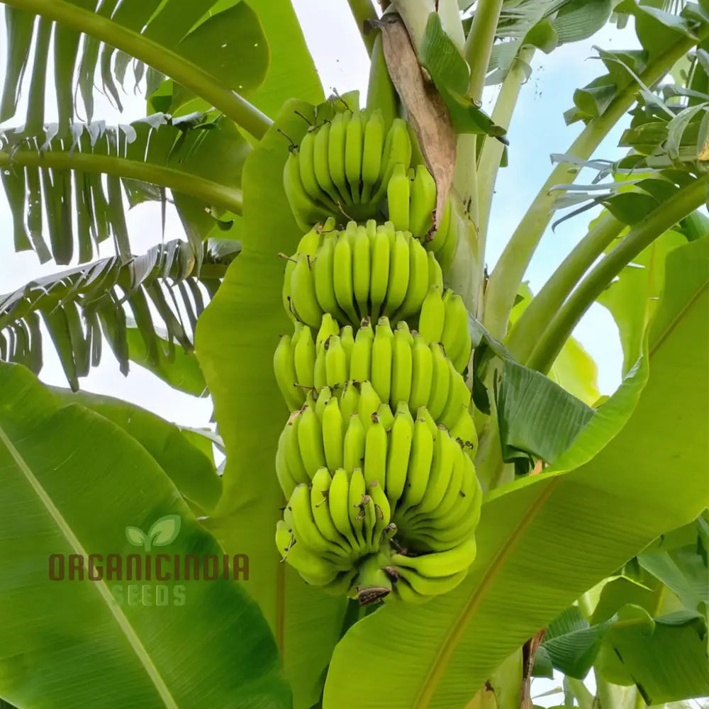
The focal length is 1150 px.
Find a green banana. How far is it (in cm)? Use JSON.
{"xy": [354, 153], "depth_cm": 207.1}
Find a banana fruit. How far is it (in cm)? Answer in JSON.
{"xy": [372, 372], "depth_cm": 183.6}
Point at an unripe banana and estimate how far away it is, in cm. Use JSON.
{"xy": [398, 452], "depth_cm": 173.7}
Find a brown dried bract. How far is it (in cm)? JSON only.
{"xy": [420, 106], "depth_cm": 216.4}
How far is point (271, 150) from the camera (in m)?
2.322
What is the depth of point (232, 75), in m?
2.616
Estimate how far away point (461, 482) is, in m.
1.788
